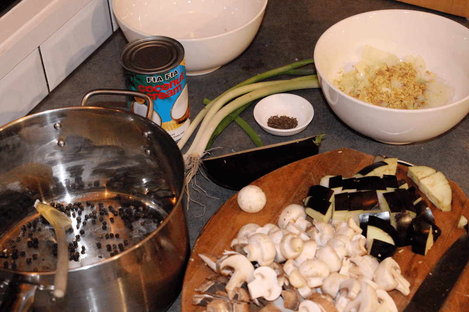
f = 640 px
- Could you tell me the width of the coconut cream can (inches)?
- About 2.7 inches.
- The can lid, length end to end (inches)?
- About 2.9 inches.
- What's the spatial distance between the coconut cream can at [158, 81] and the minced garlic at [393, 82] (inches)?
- About 11.5 inches.
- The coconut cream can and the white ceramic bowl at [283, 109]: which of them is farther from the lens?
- The white ceramic bowl.
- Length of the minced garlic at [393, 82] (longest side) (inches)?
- About 5.7 inches.
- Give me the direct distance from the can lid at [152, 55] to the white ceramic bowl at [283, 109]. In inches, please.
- About 8.0 inches.
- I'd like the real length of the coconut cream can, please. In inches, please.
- About 4.9 inches.
